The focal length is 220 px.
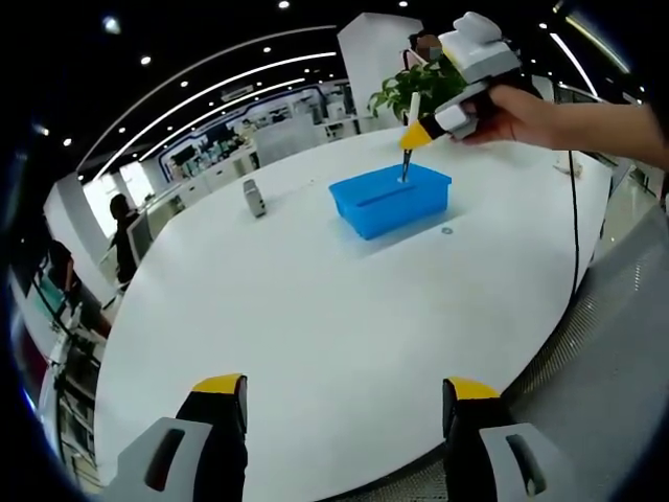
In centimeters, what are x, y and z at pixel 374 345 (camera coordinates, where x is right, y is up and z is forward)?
(2.6, -6.7, 19.1)

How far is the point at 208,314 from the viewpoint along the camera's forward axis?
269mm

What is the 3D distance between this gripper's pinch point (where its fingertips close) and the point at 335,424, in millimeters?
70

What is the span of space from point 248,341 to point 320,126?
2818mm

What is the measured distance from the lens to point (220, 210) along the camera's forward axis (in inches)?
23.91

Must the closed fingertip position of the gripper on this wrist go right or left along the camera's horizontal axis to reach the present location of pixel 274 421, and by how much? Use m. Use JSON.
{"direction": "left", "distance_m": 0.066}

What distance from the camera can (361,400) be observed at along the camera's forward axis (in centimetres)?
15.6

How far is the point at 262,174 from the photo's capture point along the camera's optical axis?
809 mm

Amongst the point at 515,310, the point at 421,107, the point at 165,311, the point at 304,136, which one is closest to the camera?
the point at 515,310

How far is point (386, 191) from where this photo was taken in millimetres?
388

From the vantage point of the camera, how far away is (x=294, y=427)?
14.7 cm

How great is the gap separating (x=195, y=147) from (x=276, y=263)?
578.9 centimetres

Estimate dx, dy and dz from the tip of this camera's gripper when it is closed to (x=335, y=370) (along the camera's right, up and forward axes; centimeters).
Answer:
(-1.3, -2.9, 6.5)

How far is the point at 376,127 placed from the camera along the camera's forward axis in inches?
115.43

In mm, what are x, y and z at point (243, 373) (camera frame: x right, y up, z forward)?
(-107, -106, 192)

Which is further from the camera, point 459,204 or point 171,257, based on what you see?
point 171,257

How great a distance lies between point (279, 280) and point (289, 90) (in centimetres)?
576.0

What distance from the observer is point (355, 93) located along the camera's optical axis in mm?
2765

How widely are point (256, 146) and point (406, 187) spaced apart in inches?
56.51

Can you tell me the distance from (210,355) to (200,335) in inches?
1.80

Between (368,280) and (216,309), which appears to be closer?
(368,280)

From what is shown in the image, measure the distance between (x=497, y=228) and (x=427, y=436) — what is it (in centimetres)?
28.6

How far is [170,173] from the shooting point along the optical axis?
11.808 ft

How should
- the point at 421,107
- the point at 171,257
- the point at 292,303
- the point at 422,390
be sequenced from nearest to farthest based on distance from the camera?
the point at 422,390 → the point at 292,303 → the point at 171,257 → the point at 421,107

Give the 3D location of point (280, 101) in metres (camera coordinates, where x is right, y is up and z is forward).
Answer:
(-1.582, 4.089, 3.967)

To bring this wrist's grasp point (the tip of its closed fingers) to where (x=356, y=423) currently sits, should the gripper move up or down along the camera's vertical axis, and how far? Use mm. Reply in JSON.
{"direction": "down", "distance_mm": 59}

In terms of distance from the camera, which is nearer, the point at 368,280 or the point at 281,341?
the point at 281,341
